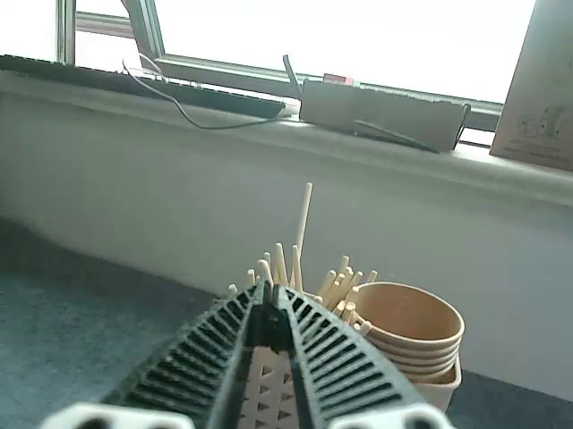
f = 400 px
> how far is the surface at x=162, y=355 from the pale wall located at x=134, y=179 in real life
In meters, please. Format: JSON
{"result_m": 0.544}
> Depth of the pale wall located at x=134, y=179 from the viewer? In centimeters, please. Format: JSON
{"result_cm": 58.8}
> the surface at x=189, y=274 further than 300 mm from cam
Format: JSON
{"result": true}
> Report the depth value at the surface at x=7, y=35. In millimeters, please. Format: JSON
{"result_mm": 639}
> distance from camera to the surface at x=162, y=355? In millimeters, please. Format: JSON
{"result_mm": 91}
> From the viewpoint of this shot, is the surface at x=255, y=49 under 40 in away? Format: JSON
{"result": true}
